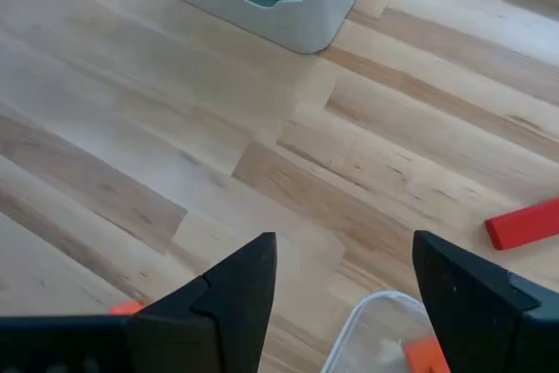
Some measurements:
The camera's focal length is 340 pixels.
Lining up the fingers on the orange block at pixel (424, 353) means moving them 3 inches to the right and 6 inches down.
The straight-line distance between the gripper tips and the longer red block at pixel (525, 226) is 8 inches.
Along the camera's viewing axis, the orange block at pixel (424, 353) is 10 inches out.
